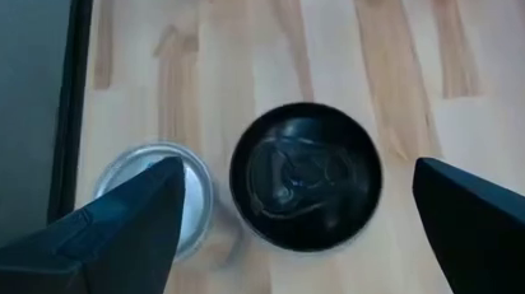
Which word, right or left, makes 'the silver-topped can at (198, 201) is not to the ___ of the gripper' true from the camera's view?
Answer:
right
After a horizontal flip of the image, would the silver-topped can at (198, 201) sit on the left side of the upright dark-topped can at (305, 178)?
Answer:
no
